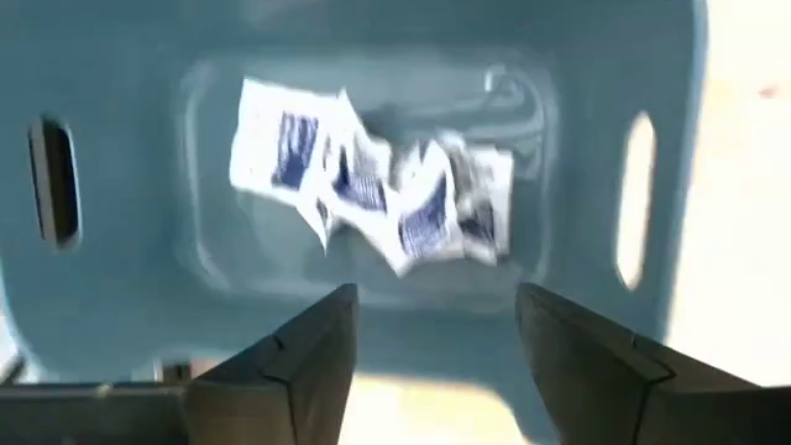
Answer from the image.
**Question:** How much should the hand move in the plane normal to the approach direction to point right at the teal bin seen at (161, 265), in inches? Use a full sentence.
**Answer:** To line the gripper up with the teal bin seen at (161, 265) in its own frame, it should move 4.9 in left and 1.1 in down.

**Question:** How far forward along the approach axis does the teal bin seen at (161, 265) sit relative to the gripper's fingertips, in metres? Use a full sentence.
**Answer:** For the fingertips to be even with the teal bin seen at (161, 265), the arm must advance 0.075 m.

